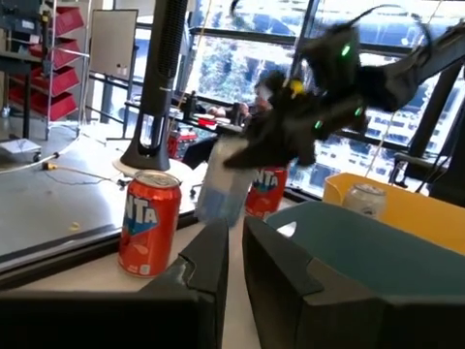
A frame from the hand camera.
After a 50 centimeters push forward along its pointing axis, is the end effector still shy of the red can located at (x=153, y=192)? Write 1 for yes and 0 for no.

0

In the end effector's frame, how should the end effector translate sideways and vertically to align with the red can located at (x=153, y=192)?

Move 65 millimeters left and 83 millimeters down.

